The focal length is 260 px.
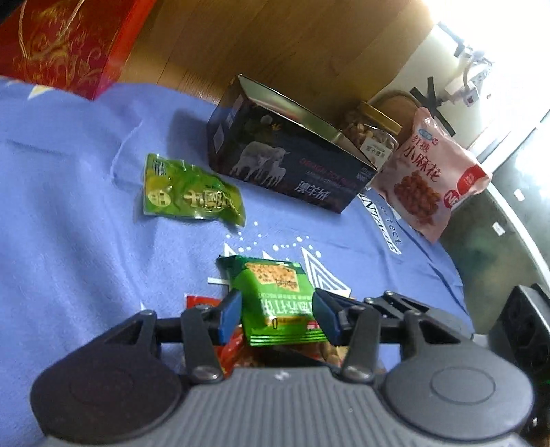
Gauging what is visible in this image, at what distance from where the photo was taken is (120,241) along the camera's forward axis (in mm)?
139

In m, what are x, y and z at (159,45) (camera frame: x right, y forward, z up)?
(-0.184, 0.271, 0.287)

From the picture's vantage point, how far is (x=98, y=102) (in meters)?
0.207

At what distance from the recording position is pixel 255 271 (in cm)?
15.3

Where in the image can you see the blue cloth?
[68,223]

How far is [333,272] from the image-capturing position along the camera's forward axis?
0.255m

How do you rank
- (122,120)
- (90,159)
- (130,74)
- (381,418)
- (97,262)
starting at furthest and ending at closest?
1. (130,74)
2. (122,120)
3. (90,159)
4. (97,262)
5. (381,418)

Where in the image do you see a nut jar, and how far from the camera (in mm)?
[375, 134], 393 mm

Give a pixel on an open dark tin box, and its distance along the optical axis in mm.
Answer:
(288, 155), 262 mm

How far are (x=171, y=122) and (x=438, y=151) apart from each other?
1.638 ft

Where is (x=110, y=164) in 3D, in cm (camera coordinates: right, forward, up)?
(-14.0, 16.8, 5.9)

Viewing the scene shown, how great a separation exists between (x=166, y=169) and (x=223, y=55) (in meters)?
0.254

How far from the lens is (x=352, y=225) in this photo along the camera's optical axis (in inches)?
13.92

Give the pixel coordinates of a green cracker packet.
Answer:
[279,302]

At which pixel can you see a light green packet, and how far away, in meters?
[193, 195], 0.191 meters

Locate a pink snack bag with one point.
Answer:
(429, 172)

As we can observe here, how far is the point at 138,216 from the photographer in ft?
0.521

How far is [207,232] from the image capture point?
192 mm

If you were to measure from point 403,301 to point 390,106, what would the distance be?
0.433 metres

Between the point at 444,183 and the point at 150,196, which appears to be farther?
the point at 444,183

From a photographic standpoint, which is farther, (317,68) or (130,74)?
(317,68)

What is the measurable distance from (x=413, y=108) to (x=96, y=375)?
0.613 m

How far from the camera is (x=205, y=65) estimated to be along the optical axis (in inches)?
12.68
